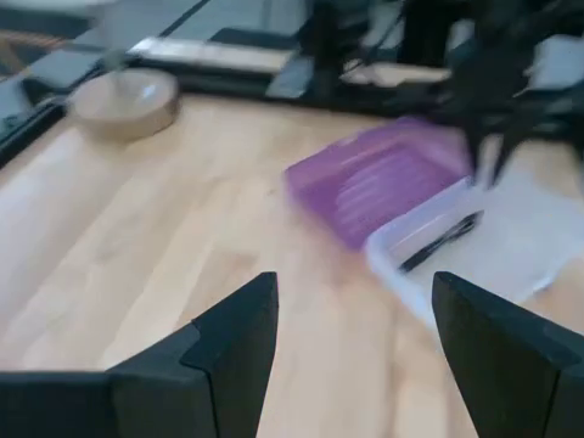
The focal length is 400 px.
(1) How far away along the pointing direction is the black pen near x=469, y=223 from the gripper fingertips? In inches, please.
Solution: 12.4 inches.
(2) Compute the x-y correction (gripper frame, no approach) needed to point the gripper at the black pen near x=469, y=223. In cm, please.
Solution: Right 15.2 centimetres; down 9.4 centimetres.
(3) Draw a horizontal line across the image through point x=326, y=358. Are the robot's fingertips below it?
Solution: No.
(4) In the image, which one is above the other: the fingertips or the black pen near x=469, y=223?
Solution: The black pen near x=469, y=223.
